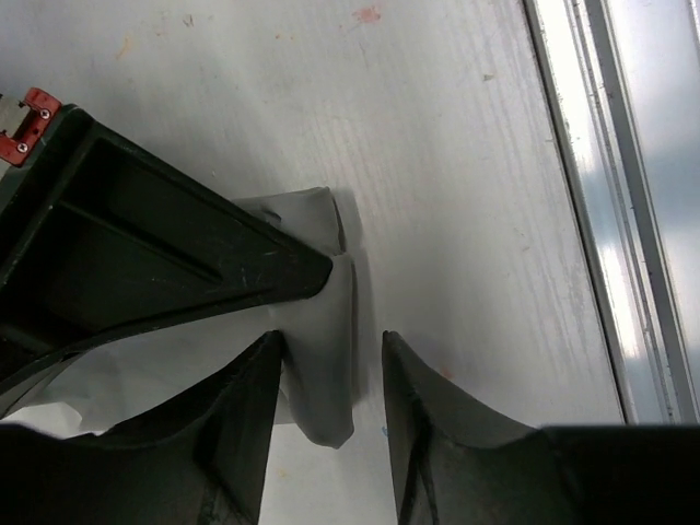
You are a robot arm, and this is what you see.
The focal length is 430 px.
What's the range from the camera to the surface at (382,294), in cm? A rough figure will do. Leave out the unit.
16
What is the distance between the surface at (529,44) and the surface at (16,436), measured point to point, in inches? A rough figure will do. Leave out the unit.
6
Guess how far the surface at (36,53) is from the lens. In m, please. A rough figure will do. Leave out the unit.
0.18
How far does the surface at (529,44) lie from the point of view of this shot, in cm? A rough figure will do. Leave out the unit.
14
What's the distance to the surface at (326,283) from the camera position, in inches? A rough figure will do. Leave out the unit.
6
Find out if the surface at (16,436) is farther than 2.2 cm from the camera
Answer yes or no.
yes
